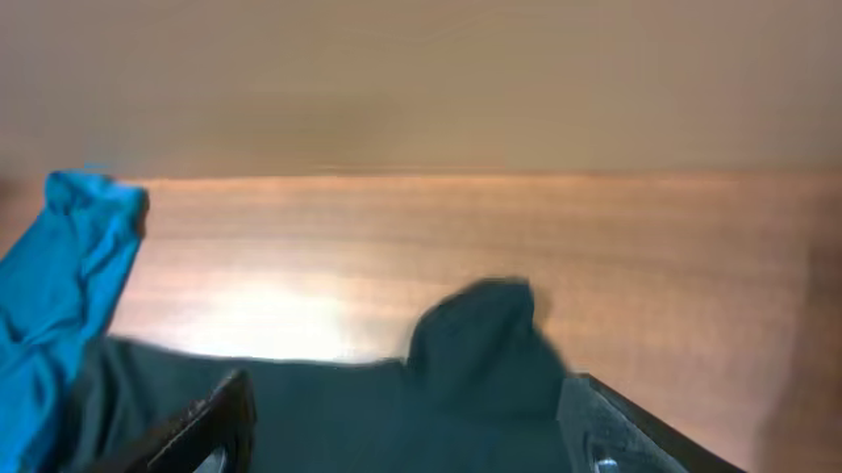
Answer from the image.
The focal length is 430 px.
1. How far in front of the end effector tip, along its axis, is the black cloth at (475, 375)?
20.9 cm
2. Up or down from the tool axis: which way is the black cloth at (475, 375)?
down
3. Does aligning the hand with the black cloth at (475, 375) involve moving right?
yes
